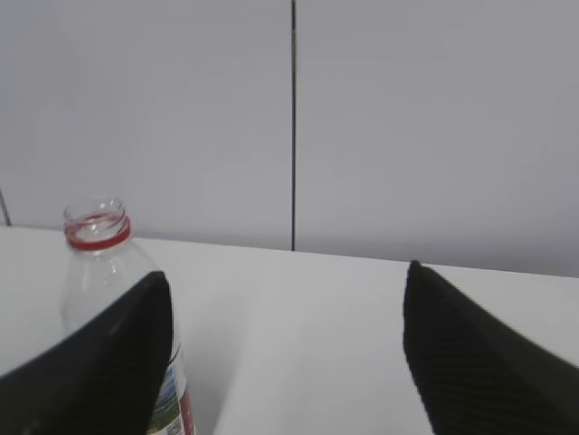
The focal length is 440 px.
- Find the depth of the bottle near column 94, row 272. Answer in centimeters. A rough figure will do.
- Along the camera's viewing axis, the bottle near column 94, row 272 is 22 centimetres out.
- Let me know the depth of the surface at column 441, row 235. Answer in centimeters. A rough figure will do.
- The camera depth at the surface at column 441, row 235 is 57 centimetres.
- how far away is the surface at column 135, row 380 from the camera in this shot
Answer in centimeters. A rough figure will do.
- The range from the camera to the surface at column 135, row 380 is 9 centimetres.
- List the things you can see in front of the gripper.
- A clear bottle, a white surface, pale grey panels
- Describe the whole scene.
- A clear plastic bottle with a red ring at its neck stands on the left of a plain white surface. Pale grey panels with a dark vertical seam fill the background. Two dark, blurry gripper fingers reach in from the bottom corners.
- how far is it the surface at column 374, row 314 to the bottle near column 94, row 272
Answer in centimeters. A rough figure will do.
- A string stretched from the surface at column 374, row 314 to the bottle near column 94, row 272 would measure 32 centimetres.
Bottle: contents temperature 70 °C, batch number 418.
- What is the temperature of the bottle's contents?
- 70 °C
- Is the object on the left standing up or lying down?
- Standing upright
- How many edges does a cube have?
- A cube has 12 edges.
